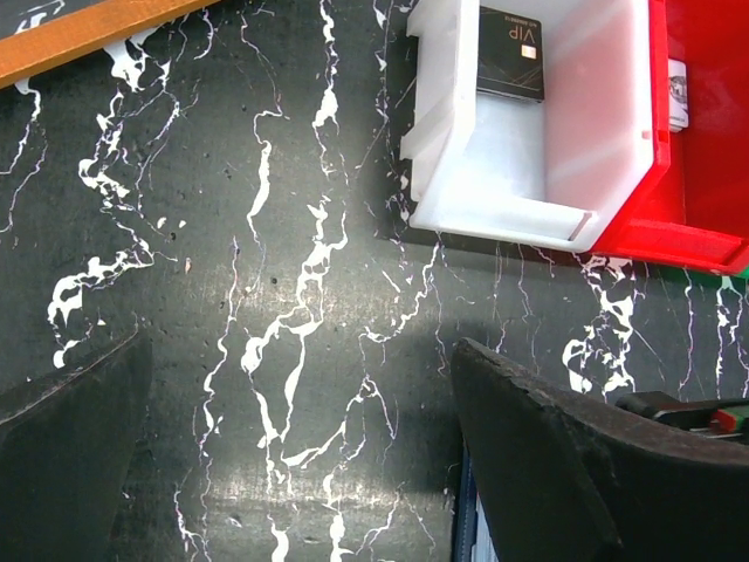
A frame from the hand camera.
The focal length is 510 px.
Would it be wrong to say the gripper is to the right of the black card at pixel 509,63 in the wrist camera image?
Yes
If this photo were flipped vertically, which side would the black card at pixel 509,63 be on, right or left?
Right
